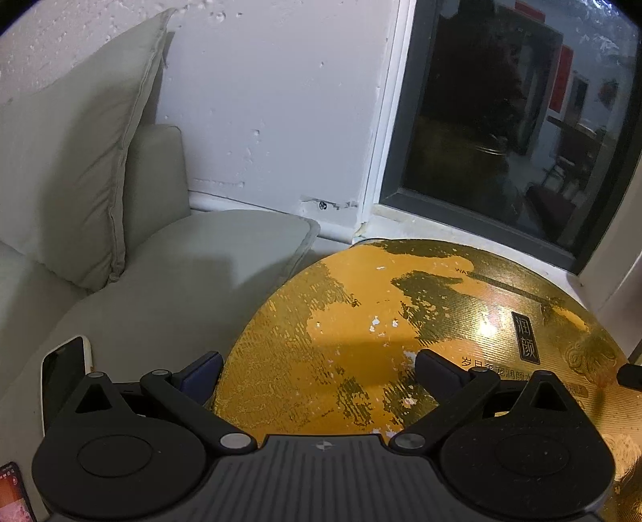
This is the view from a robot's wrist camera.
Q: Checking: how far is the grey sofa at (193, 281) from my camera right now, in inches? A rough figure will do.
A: 13in, roughly.
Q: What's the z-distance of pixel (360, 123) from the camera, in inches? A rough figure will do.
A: Pixel (360, 123) sits about 15in away.
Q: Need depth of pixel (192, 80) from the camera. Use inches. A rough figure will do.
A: It's about 15in away.
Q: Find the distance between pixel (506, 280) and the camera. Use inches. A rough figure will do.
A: 8in or so.
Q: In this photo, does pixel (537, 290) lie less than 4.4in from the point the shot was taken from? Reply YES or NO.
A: NO.
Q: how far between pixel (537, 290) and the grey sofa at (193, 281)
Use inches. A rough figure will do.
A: About 14in, straight-line.
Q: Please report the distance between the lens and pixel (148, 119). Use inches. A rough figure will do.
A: Close to 18in.
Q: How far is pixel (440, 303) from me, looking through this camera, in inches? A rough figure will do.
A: 7in.
